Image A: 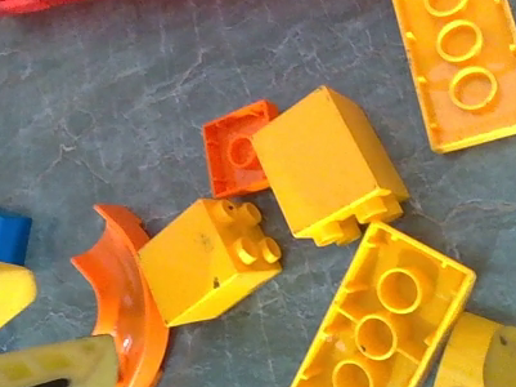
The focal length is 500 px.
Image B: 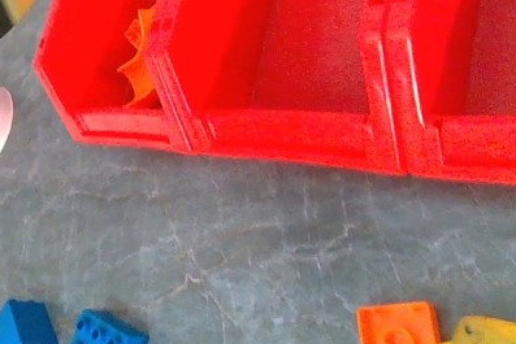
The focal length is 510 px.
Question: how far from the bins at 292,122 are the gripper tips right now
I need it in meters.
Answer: About 0.16 meters.

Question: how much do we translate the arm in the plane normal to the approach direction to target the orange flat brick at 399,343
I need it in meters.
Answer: 0.09 meters to the right; 0.10 meters down.

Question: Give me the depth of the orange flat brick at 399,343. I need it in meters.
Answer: About 0.22 meters.

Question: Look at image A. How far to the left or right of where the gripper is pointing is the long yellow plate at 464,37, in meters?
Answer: 0.07 meters to the right.

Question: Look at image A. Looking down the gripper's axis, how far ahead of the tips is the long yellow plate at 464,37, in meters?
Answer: About 0.09 meters.

